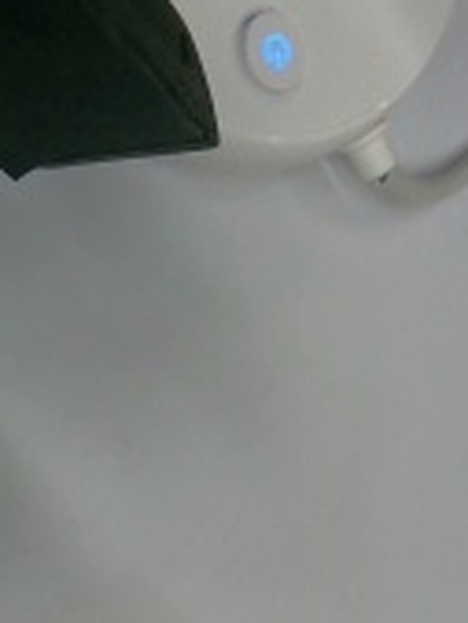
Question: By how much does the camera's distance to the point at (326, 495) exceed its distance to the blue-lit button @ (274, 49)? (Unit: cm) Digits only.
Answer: 4.4

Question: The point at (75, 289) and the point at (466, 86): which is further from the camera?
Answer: point at (466, 86)

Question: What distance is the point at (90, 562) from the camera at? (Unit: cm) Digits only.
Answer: 18.4

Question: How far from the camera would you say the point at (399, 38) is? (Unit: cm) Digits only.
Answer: 19.7

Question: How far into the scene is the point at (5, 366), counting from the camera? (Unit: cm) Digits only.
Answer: 17.5

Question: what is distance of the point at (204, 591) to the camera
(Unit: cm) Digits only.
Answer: 20.0

